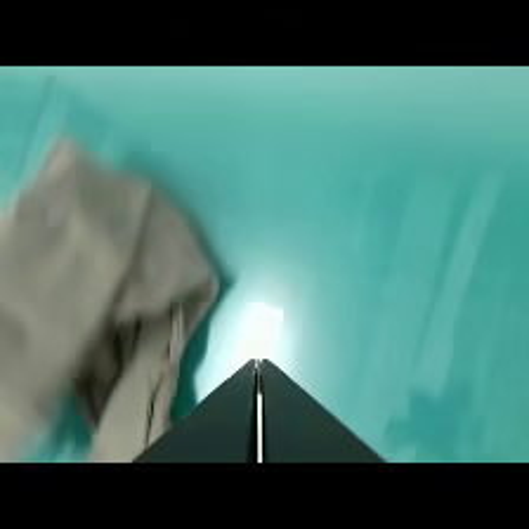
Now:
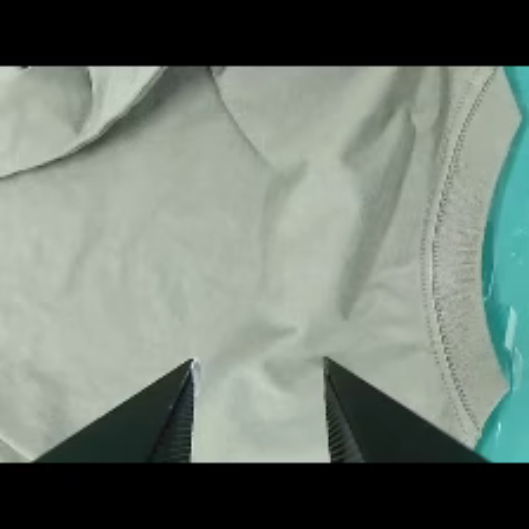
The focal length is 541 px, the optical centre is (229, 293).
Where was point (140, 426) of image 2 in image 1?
on the gripper
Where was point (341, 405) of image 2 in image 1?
on the gripper
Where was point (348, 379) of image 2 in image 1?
on the gripper
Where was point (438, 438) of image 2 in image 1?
on the gripper
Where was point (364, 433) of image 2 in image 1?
on the gripper
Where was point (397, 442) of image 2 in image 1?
on the gripper
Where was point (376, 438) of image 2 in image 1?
on the gripper
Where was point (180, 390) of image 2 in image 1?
on the gripper
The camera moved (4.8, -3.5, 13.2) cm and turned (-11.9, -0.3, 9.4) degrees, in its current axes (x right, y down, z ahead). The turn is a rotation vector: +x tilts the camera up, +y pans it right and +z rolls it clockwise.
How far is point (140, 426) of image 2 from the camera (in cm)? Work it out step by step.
In image 1: it moves with the camera, so can't triangulate
Depth ≈ 11.9 cm
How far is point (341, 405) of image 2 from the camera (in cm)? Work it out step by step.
In image 1: it moves with the camera, so can't triangulate
Depth ≈ 14.9 cm
